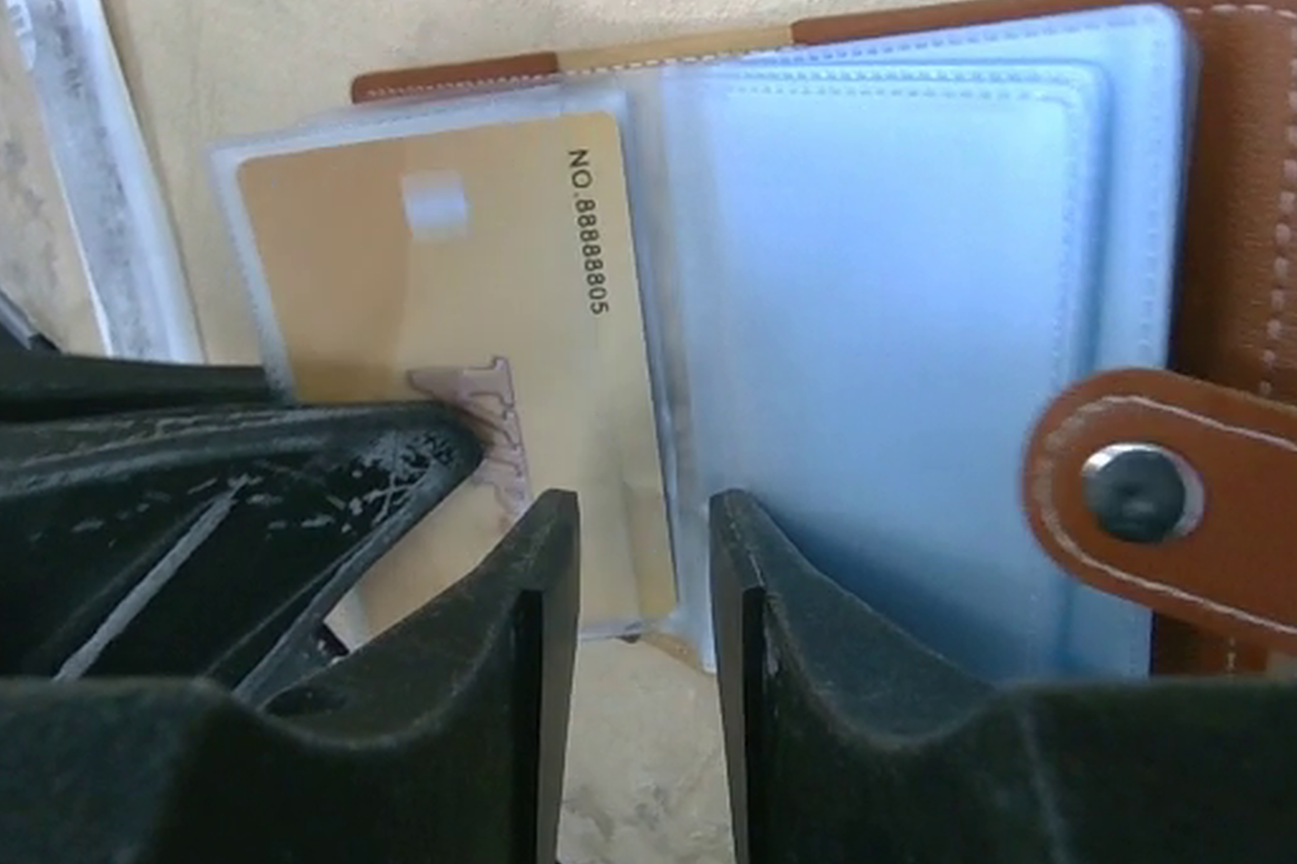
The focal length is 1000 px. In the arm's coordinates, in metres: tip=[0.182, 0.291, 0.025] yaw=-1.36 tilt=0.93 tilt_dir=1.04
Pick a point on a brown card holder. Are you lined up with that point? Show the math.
Brown card holder: pixel (1275, 29)
Spot straight below the gripper: (685, 492)
Offset right in the picture ≈ 0.071 m
Offset up in the picture ≈ 0.066 m
Picture right, in the arm's axes = (cos(yaw), sin(yaw)) = (cos(-1.36), sin(-1.36)) = (0.209, -0.978)
Picture up, in the arm's axes = (-sin(yaw), cos(yaw)) = (0.978, 0.209)
Move = offset right · picture right + offset up · picture up = 0.071 · (0.209, -0.978) + 0.066 · (0.978, 0.209) = (0.079, -0.056) m
Goal = tip + move = (0.182, 0.291) + (0.079, -0.056) = (0.261, 0.235) m
Length of the move = √(0.079² + (-0.056)²) = 0.097 m
Lined up (within 0.02 m)? 0.097 ≥ 0.02, so no
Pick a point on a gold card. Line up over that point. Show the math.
Gold card: pixel (452, 264)
Spot straight below the gripper: (685, 492)
Offset right in the picture ≈ -0.026 m
Offset up in the picture ≈ 0.035 m
Picture right, in the arm's axes = (cos(yaw), sin(yaw)) = (cos(-1.36), sin(-1.36)) = (0.209, -0.978)
Picture up, in the arm's axes = (-sin(yaw), cos(yaw)) = (0.978, 0.209)
Move = offset right · picture right + offset up · picture up = -0.026 · (0.209, -0.978) + 0.035 · (0.978, 0.209) = (0.029, 0.033) m
Goal = tip + move = (0.182, 0.291) + (0.029, 0.033) = (0.211, 0.324) m
Length of the move = √(0.029² + 0.033²) = 0.044 m
Lined up already (within 0.02 m)? 0.044 ≥ 0.02, so no
